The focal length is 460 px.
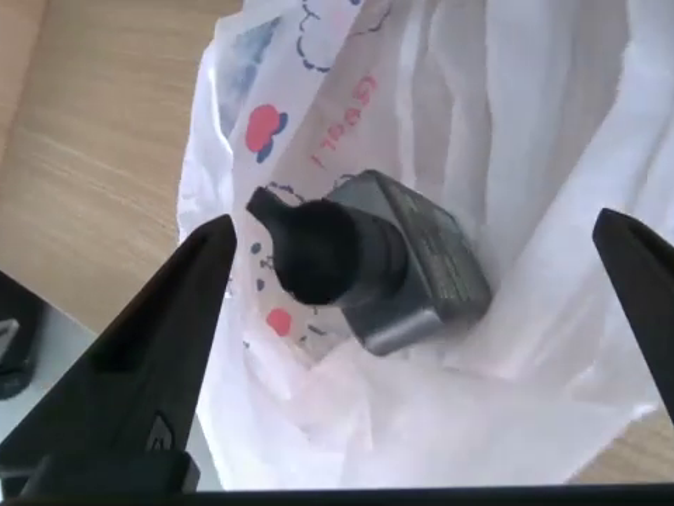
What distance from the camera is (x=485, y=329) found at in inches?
7.76

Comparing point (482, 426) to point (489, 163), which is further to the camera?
point (489, 163)

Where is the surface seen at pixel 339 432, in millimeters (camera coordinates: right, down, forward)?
(2, 78, 201)

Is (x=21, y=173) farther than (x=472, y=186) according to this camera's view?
Yes

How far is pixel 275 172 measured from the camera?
0.280 m

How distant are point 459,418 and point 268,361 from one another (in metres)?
0.109

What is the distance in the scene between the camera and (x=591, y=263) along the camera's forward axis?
6.47 inches

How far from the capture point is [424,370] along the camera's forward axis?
0.665ft

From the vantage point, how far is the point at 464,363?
0.194 metres

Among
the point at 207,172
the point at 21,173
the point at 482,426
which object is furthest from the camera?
the point at 21,173

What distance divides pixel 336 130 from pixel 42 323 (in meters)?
1.629

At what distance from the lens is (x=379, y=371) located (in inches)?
8.55

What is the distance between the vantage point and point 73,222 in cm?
41.0

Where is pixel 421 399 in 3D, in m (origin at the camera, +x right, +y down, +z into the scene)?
(0.036, 0.062, 0.192)

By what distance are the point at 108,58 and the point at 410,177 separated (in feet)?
1.019

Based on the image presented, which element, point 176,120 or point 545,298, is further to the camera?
point 176,120

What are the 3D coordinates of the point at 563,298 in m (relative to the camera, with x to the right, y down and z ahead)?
(0.087, 0.017, 0.169)

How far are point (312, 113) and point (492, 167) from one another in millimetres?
115

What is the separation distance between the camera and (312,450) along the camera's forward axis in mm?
198

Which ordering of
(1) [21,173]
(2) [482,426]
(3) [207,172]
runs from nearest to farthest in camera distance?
(2) [482,426] < (3) [207,172] < (1) [21,173]

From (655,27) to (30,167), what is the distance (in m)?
0.497

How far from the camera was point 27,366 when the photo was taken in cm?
156.5

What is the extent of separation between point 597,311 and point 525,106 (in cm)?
11.1
